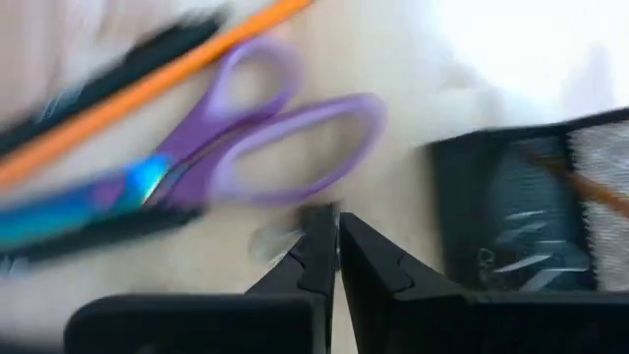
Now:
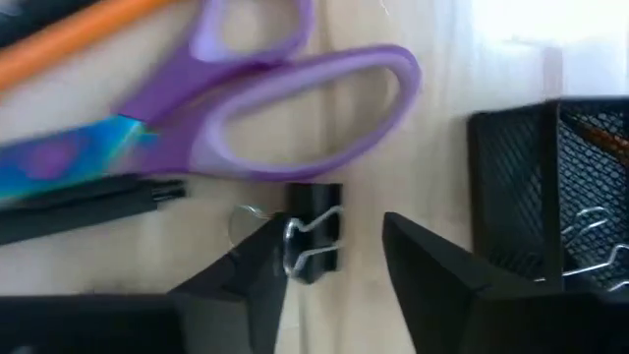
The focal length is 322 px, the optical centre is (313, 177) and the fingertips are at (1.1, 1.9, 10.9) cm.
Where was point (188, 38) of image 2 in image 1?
[204, 101]
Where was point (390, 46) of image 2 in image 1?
[358, 96]
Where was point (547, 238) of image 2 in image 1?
[498, 239]
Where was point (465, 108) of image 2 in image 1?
[422, 139]
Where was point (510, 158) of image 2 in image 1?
[463, 174]
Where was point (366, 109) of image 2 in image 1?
[341, 144]
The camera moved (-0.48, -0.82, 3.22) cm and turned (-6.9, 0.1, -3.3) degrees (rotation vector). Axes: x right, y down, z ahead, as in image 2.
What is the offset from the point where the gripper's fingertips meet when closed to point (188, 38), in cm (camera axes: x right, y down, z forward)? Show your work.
Same point in image 1: (204, 101)
Lens distortion: small, but the shift is too small to rely on once the turn is undone
Depth by eye ≈ 10.3 cm
Right of the camera = (x − centre x) × depth / focal length = (188 − 313) × 10.3 / 322 = -4.0 cm
Down from the camera = (y − centre y) × depth / focal length = (38 − 177) × 10.3 / 322 = -4.4 cm
Offset = (right, down, depth) − fingertips = (-4.0, -4.4, 10.3) − (1.1, 1.9, 10.9) = (-5.1, -6.3, -0.6) cm
If I closed now, would that point be between the fingertips? no
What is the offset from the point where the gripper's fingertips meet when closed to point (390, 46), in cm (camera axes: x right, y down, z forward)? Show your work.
Same point in image 1: (358, 96)
Lens distortion: small
With the camera's turn undone = (358, 96) rotated by (6.9, -0.1, 3.3) degrees = (365, 56)
Parallax in x = 365 − 390 = -25 px
Pixels from centre = 365 − 313 = 52 px
Depth = (focal length × move right − pixels from centre × move ahead) / parallax = (322 × (-0.48) − 52 × 3.22) / (-25) = (-154.56 − 167.44) / (-25) = -322 / (-25) = 12.9 cm
Right of the camera = (x − centre x) × depth / focal length = (390 − 313) × 12.9 / 322 = 3.1 cm
Down from the camera = (y − centre y) × depth / focal length = (46 − 177) × 12.9 / 322 = -5.2 cm
Offset = (right, down, depth) − fingertips = (3.1, -5.2, 12.9) − (1.1, 1.9, 10.9) = (2.0, -7.1, 2.0) cm
If I closed now, would that point be between the fingertips? no
